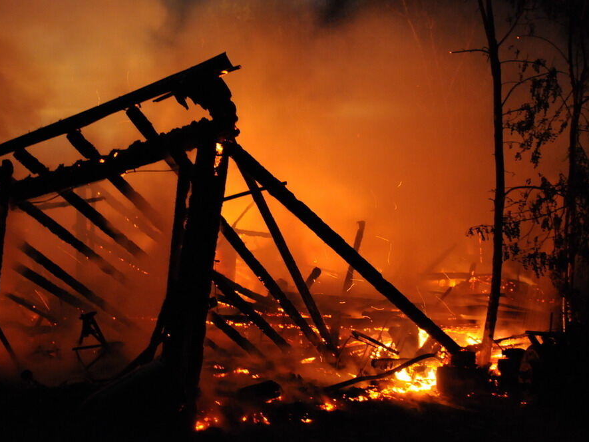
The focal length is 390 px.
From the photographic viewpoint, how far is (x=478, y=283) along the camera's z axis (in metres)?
17.6

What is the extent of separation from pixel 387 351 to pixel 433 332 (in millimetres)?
2834

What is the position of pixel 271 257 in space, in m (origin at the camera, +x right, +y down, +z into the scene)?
(-1.65, 2.65, 28.88)

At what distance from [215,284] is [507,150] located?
24.8 metres

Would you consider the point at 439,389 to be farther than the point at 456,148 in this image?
No

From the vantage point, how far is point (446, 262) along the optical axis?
28151 millimetres

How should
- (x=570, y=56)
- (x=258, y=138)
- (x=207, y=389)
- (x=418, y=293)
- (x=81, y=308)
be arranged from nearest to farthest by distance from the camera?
(x=207, y=389) → (x=81, y=308) → (x=570, y=56) → (x=418, y=293) → (x=258, y=138)

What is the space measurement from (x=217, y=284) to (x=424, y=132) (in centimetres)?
2938

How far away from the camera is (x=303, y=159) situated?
102 feet

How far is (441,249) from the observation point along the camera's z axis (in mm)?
29679

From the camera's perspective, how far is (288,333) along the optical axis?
11584mm

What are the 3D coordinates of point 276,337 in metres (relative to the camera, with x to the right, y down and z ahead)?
(-0.38, 2.46, 8.35)

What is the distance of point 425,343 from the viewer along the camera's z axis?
10346 mm

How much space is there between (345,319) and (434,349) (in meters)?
2.77

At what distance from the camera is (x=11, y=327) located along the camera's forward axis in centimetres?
1025

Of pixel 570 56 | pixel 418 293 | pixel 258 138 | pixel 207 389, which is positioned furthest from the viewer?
pixel 258 138

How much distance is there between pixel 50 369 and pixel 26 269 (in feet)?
6.91

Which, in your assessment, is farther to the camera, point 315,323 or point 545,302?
point 545,302

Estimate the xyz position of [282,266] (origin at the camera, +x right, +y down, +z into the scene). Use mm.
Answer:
(-871, 3342, 28974)

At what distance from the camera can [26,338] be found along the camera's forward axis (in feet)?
32.5

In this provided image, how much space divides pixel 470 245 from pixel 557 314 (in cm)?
1748

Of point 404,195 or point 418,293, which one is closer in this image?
point 418,293

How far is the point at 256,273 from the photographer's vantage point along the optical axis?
7221 mm
